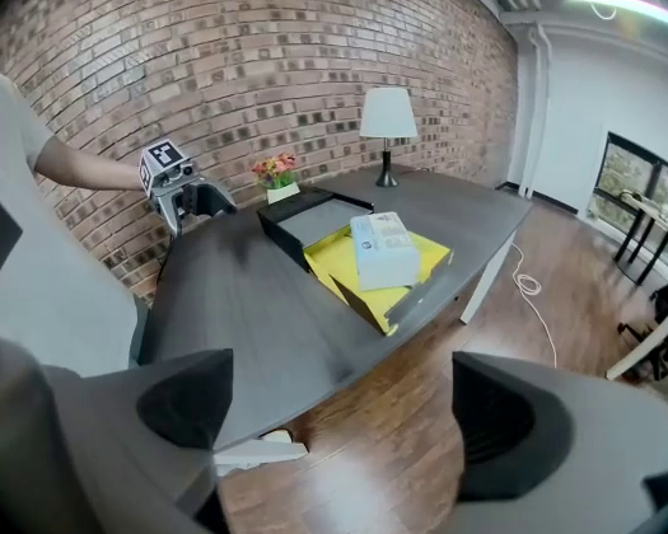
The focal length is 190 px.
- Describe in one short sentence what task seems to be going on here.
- Someone seems to be using hand-held grippers to pack or unpack a box on a desk.
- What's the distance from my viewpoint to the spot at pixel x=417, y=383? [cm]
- 82.8 centimetres
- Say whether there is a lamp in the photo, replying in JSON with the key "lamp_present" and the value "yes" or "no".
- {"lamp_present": "yes"}
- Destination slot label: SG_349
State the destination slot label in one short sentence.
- The destination slot label is SG_349.
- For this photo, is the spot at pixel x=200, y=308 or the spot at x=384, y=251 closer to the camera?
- The spot at x=384, y=251
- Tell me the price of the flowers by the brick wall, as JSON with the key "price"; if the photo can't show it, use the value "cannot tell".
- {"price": "cannot tell"}
